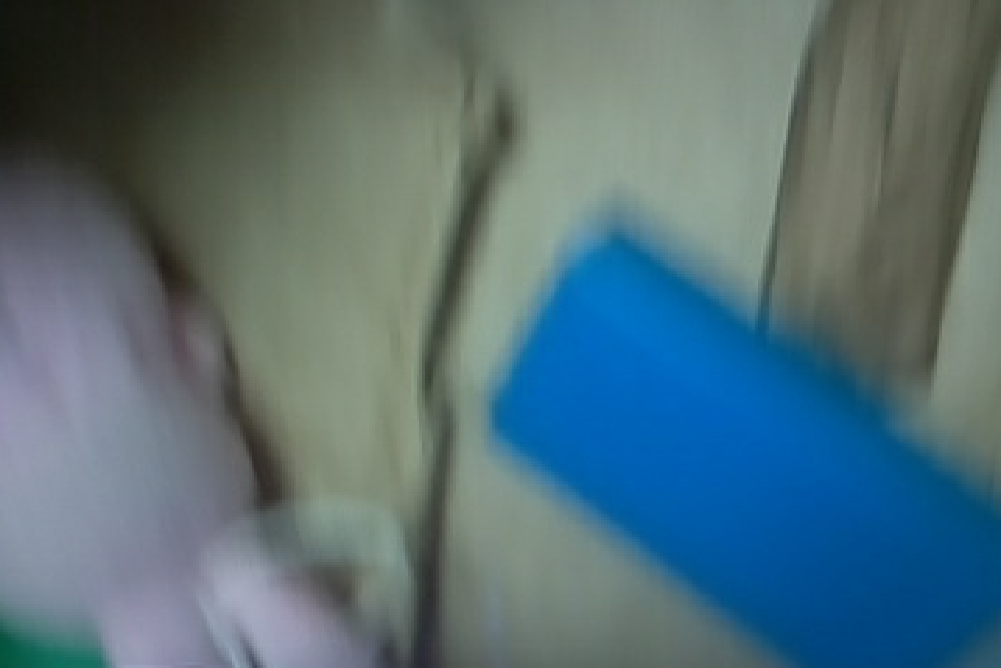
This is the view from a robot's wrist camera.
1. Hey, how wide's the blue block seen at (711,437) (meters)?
0.030 m
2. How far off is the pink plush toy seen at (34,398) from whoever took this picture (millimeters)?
106 mm
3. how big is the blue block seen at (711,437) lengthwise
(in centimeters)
6.0 cm
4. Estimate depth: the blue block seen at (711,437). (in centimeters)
10.3 cm
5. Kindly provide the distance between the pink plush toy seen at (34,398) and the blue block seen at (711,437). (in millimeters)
79 mm
